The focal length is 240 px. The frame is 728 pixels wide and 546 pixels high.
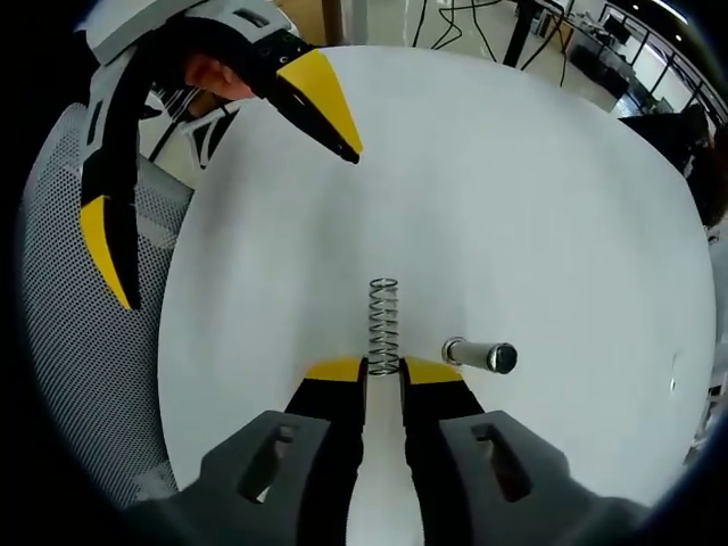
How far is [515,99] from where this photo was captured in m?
0.222

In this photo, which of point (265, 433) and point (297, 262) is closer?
point (265, 433)

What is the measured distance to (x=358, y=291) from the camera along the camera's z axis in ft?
0.456

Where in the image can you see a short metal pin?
(480, 356)

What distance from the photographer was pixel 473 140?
187 mm

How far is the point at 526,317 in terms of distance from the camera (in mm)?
132

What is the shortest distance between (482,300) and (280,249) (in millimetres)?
132

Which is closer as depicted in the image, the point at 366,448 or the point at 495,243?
the point at 366,448

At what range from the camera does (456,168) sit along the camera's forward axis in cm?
17.3

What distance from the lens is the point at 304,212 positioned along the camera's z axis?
159 mm

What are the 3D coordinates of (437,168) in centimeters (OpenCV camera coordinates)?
(4.9, -7.1, 17.3)

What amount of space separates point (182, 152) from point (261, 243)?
2.226 ft

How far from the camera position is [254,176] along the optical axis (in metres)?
0.173

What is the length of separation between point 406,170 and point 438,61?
0.793 ft

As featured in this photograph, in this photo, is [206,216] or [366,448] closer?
[366,448]

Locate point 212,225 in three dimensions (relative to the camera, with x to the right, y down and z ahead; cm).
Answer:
(-12.6, -2.8, 15.7)

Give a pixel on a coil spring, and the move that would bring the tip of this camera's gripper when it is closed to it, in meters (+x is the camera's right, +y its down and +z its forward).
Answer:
[383, 320], offset (0.002, -0.029, 0.007)

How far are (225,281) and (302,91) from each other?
12.7 centimetres

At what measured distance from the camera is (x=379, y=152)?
17.8 cm
